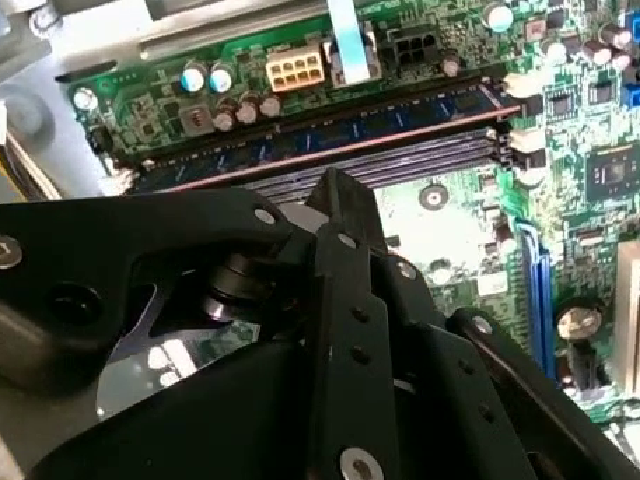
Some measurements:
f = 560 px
Operator: Depth estimate for the point at (139, 449), please. Report lengths in centimeters.
Robot: 6.1 centimetres.
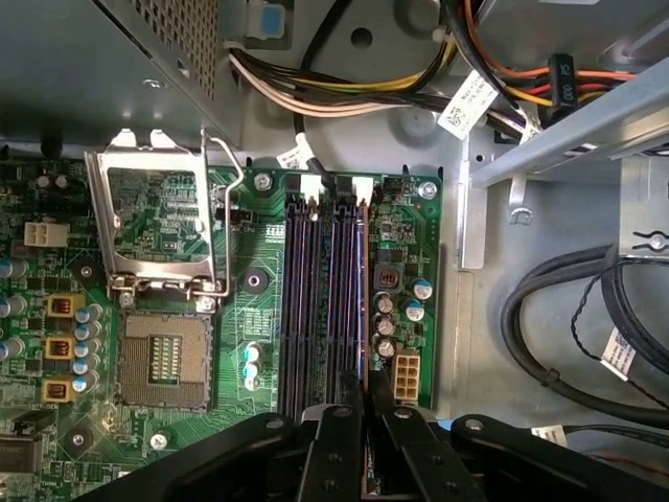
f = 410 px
Operator: Depth estimate for the point at (36, 447), please. Report lengths in centimeters.
Robot: 18.2 centimetres.
